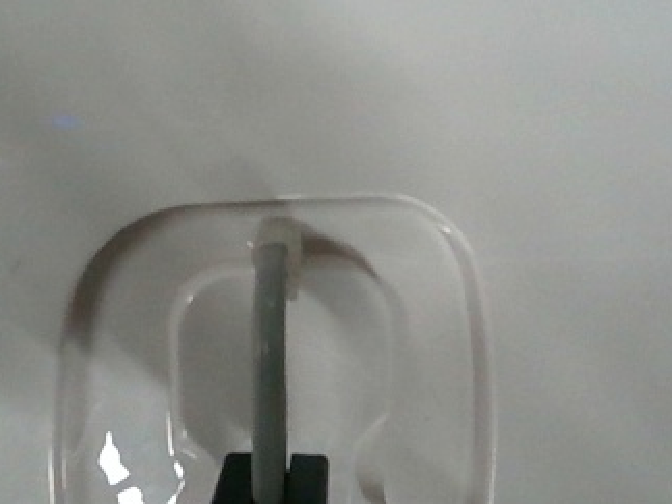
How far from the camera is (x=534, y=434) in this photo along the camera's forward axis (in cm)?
19.7

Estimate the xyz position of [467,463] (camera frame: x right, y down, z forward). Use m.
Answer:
(0.032, 0.051, 0.196)

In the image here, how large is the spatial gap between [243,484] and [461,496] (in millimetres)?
69

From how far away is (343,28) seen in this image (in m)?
0.172

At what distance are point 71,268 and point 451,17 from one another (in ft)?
0.329

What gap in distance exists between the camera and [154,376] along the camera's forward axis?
0.186m

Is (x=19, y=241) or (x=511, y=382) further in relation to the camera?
(x=511, y=382)

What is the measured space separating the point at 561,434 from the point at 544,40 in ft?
0.307

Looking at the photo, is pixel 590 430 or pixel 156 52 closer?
pixel 156 52

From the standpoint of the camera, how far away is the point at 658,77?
18.1 cm

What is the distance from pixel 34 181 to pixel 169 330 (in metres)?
0.045

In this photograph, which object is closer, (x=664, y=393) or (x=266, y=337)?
(x=266, y=337)

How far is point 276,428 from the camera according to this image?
159 mm

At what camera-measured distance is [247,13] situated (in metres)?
0.168

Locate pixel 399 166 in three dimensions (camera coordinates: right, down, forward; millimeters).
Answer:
(14, -19, 184)

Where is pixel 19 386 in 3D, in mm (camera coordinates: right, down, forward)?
(-71, 30, 179)

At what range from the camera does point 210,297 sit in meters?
0.184

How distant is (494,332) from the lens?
193 mm

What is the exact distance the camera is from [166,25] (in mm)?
166

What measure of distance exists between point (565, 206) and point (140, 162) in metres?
0.098

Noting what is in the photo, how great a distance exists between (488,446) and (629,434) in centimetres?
3.5
